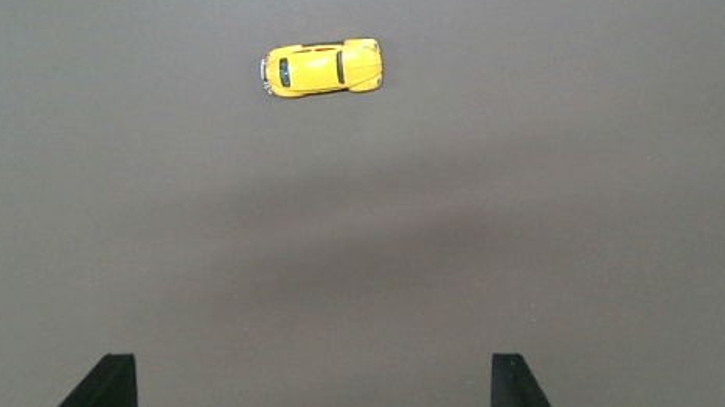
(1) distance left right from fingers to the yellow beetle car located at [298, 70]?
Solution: For the yellow beetle car located at [298, 70]: 39 mm to the left.
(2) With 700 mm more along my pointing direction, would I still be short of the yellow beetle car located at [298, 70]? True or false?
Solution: false
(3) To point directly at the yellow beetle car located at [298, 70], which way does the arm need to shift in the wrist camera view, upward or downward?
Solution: Up, toward the yellow beetle car located at [298, 70].
